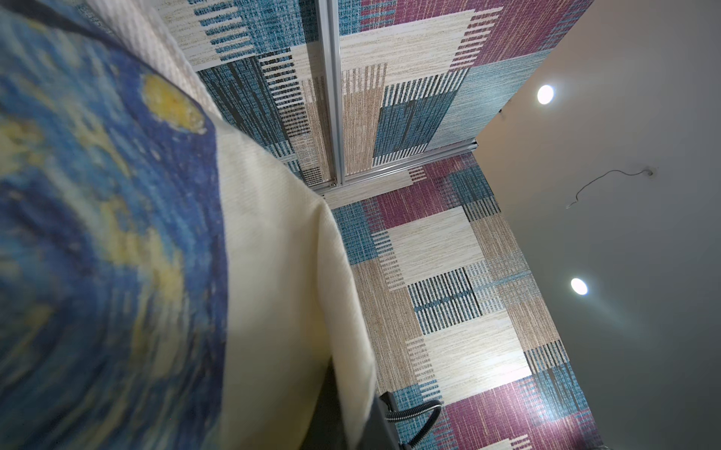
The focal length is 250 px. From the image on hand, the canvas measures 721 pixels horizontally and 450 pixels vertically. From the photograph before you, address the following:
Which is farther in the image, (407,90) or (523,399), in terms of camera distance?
(523,399)

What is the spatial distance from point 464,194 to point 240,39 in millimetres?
866

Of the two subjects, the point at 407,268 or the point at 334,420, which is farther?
the point at 407,268

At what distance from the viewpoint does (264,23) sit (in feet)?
1.317

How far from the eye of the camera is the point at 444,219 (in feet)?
3.137

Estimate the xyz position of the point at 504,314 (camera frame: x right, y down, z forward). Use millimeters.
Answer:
(535, 306, 863)

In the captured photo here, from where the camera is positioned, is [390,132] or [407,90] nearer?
[407,90]

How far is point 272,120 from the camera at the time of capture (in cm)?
59.2

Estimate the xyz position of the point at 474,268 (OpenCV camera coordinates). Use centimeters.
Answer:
(44.9, 16.5, 90.5)

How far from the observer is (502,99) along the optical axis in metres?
0.778

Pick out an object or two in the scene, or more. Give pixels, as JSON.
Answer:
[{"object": "bag", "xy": [273, 273]}]

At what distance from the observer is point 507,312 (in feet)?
2.835

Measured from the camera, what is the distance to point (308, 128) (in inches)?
25.96

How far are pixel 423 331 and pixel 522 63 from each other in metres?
0.789

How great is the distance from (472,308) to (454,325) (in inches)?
3.35

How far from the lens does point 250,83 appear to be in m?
0.489

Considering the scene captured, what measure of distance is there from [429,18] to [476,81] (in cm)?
27.4

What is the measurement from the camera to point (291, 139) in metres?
0.678
